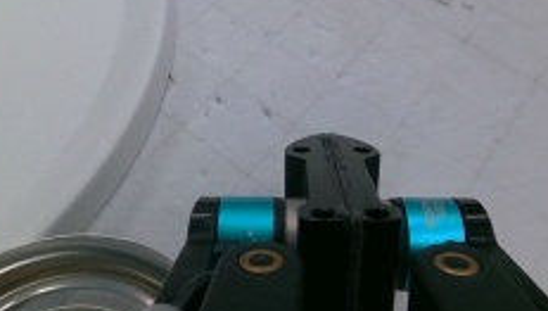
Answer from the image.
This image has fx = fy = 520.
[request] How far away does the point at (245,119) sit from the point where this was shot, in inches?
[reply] Approximately 5.7 in.
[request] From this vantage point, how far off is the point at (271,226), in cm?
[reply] Approximately 7.7 cm.
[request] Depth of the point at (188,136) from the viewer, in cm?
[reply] Approximately 14.0 cm.
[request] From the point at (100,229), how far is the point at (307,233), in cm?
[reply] Approximately 7.2 cm.
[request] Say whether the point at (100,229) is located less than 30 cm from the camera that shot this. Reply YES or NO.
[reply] YES.
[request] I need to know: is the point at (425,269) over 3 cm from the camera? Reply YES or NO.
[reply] YES.
